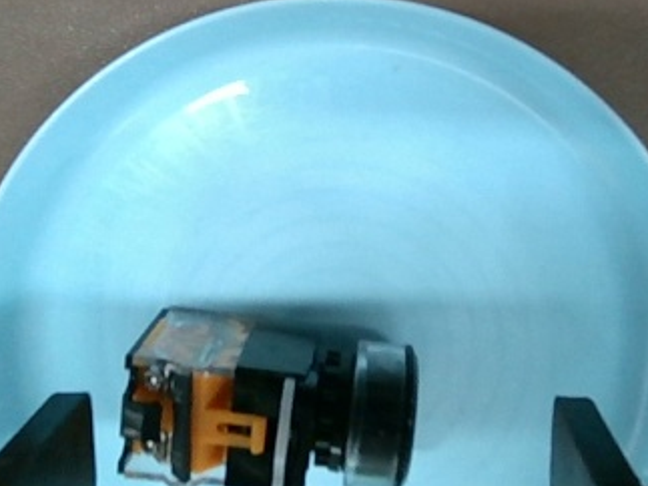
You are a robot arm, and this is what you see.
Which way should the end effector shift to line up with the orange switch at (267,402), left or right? left
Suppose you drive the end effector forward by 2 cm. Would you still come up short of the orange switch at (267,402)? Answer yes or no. No
